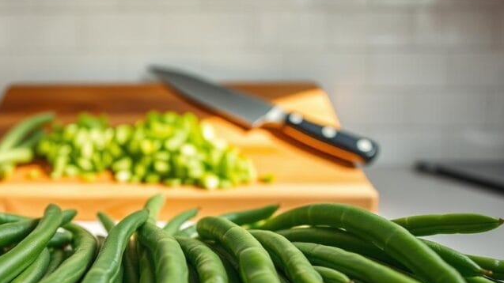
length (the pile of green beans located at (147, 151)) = 17.7 centimetres
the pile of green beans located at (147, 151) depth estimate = 75.4 centimetres
